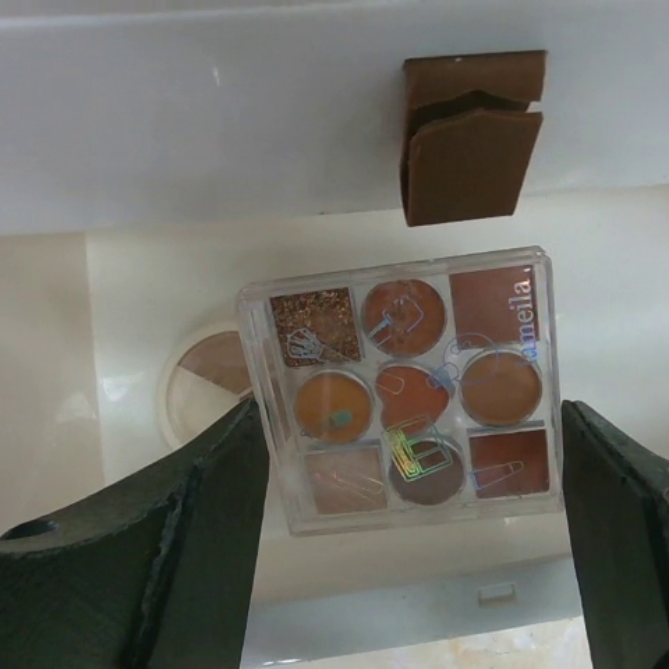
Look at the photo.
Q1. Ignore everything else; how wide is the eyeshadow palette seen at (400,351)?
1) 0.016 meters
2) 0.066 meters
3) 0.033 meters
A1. 2

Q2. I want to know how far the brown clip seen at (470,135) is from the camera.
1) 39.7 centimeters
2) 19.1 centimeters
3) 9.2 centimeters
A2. 3

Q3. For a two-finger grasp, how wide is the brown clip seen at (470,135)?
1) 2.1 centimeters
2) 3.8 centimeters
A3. 1

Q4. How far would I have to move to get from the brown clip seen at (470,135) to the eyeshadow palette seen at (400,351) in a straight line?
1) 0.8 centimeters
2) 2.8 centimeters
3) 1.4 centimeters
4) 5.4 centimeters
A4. 4

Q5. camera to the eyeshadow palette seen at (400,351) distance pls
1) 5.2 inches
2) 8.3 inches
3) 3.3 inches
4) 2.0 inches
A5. 1

